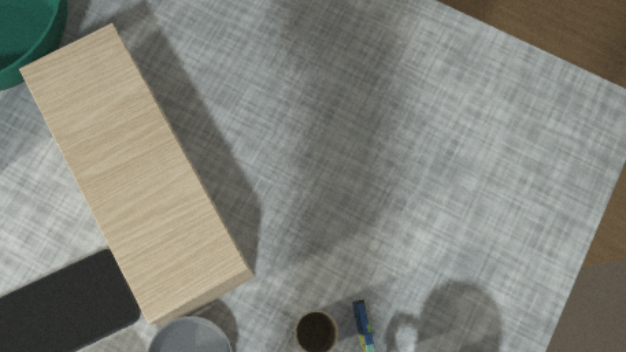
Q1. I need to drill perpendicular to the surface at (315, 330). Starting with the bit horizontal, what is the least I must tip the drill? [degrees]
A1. 90 degrees.

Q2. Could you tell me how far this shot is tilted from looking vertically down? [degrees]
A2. 17 degrees.

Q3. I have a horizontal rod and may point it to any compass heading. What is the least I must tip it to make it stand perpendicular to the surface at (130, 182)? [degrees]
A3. 90 degrees.

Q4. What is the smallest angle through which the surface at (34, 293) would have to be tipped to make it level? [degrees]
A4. 0 degrees.

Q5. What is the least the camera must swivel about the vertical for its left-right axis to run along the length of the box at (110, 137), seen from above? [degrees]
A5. 60 degrees.

